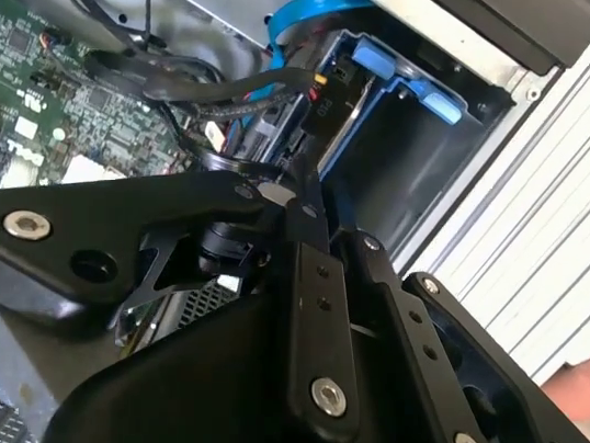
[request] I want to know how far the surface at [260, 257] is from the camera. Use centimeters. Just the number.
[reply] 11.6
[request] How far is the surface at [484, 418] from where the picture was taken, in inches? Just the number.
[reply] 3.8
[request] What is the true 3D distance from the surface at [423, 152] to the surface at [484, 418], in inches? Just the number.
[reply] 5.8
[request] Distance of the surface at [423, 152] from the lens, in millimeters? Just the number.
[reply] 218
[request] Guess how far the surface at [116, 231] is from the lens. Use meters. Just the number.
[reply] 0.081
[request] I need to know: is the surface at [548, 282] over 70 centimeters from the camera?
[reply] No.
